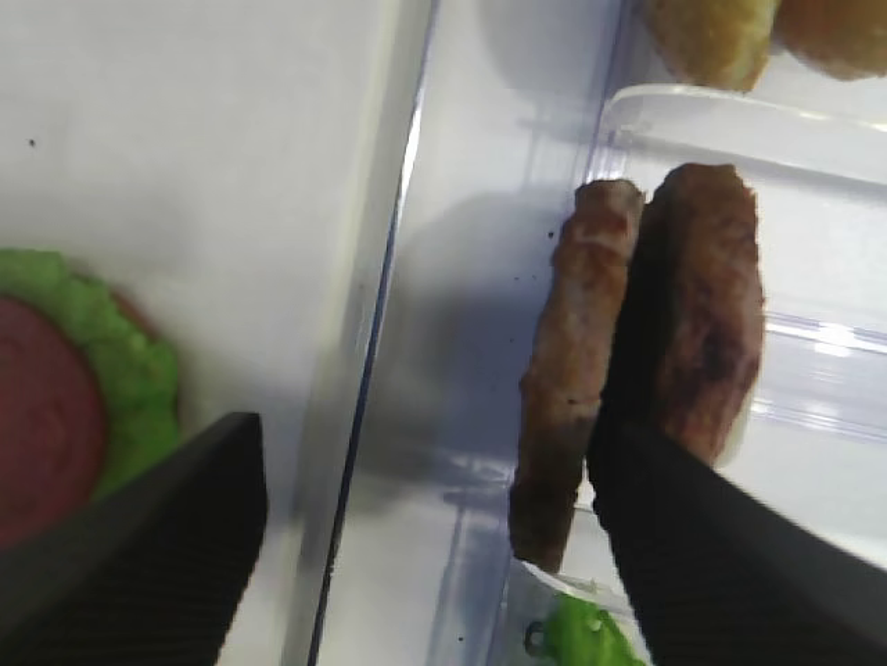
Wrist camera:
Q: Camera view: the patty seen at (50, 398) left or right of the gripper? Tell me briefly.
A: It's left for the patty seen at (50, 398).
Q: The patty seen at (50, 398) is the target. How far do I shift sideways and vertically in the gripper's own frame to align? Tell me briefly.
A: Move the gripper 11.6 cm left and 2.9 cm down.
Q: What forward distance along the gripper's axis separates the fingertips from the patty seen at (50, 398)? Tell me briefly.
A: About 7.3 cm.
